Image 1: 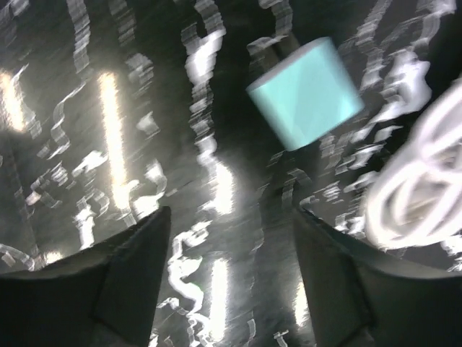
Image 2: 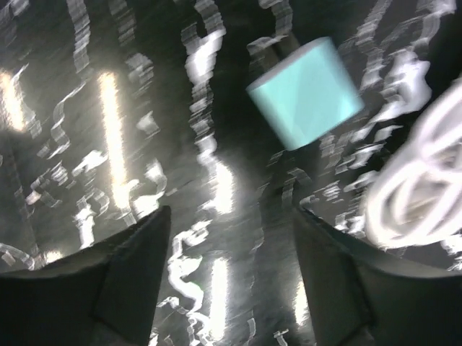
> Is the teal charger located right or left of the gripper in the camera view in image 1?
right
